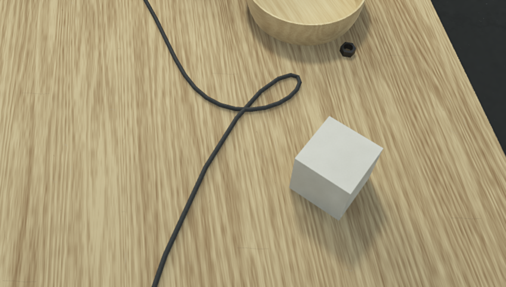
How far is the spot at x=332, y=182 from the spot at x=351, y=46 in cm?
17.6 cm.
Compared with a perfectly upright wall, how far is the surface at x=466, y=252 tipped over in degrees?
90 deg.
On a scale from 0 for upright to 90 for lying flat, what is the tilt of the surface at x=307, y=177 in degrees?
0 deg.
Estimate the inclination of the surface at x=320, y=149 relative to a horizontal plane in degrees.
0 deg.
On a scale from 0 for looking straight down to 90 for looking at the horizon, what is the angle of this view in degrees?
32 deg.
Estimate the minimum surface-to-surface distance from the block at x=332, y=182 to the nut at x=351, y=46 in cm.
10.5 cm.
